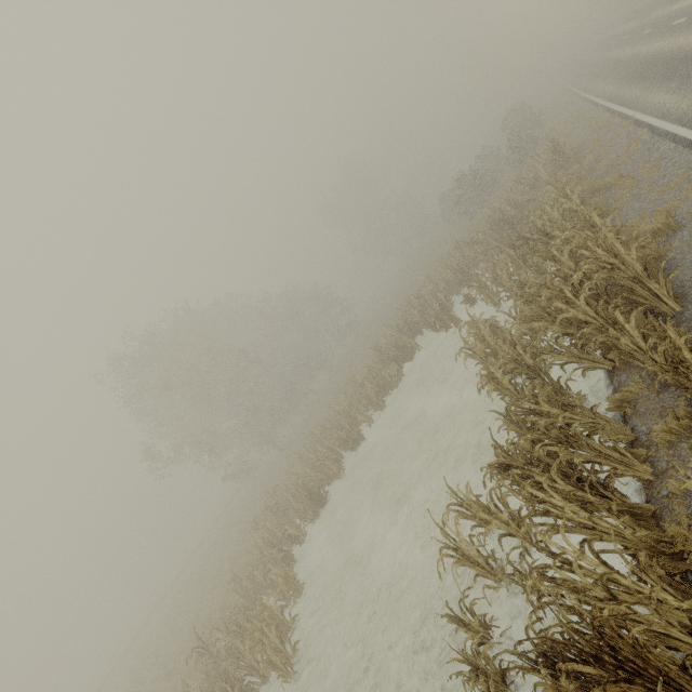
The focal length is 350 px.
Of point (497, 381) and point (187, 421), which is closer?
point (497, 381)

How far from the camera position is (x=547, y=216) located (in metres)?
10.5

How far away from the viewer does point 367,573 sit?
10.1 meters

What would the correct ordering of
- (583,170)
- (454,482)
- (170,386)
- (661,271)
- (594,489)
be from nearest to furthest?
(594,489) → (661,271) → (454,482) → (583,170) → (170,386)

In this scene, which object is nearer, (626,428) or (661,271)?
(626,428)

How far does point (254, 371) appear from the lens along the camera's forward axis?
2972 centimetres

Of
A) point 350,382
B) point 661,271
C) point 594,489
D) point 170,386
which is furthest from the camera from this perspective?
point 170,386

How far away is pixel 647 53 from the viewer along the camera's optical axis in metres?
17.3

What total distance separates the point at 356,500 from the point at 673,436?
38.3ft

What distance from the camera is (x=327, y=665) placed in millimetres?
8805

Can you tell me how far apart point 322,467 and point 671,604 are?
46.3 feet

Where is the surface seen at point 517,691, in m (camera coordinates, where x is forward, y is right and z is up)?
(4.58, 2.27, -4.57)

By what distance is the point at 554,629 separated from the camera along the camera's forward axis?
5094 mm

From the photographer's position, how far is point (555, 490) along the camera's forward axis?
4945 millimetres

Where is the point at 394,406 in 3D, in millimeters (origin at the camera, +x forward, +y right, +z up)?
(17531, 2438, -3041)

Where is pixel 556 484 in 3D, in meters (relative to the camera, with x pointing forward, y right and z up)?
(4.93, 3.00, -1.98)

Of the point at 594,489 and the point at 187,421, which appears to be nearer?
the point at 594,489

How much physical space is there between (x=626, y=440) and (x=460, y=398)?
7.14m

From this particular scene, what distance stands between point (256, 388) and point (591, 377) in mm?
26366
